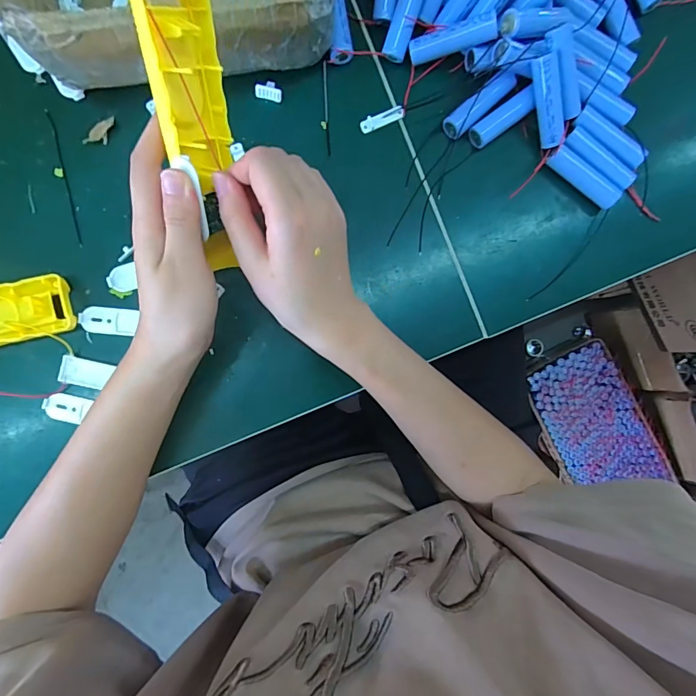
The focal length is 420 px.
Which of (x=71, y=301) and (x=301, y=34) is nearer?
(x=301, y=34)

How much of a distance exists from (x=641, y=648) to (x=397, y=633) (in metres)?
0.116

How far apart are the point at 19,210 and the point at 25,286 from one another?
6.2cm

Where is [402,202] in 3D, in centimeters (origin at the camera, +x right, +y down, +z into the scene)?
(4.5, -11.9, 34.6)

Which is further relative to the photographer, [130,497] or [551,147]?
[551,147]

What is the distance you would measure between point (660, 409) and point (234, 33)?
1.134 metres

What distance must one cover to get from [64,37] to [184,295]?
0.173 metres

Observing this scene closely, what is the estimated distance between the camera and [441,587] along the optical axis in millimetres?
241

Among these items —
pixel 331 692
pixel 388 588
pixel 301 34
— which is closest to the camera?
pixel 331 692

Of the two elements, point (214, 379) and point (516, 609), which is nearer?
point (516, 609)

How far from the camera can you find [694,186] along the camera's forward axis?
0.400 meters

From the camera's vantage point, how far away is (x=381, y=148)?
34.5 cm

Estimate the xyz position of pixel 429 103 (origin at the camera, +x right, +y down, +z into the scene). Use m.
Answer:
(0.067, -0.199, 0.345)

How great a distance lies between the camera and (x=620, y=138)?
33.5cm

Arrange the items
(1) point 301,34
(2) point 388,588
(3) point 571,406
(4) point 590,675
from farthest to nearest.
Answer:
(3) point 571,406 → (1) point 301,34 → (2) point 388,588 → (4) point 590,675

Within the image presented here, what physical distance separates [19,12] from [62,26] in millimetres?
27

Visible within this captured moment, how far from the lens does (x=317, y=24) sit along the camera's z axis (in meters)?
0.283

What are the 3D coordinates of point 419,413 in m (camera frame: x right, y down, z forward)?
(0.051, 0.047, 0.298)

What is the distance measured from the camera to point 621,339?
99.6cm

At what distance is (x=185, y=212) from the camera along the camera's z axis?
24.5cm

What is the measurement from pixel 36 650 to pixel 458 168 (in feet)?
1.447

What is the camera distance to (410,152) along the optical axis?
0.346 meters

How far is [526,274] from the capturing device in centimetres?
35.3
